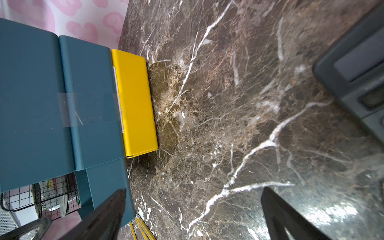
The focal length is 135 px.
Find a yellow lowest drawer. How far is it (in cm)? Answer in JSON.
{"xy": [135, 104], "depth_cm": 27.7}
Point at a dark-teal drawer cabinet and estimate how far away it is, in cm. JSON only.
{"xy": [31, 104], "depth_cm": 17.6}
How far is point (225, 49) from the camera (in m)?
0.19
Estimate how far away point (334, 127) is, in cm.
12.5
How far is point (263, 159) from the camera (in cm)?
16.8
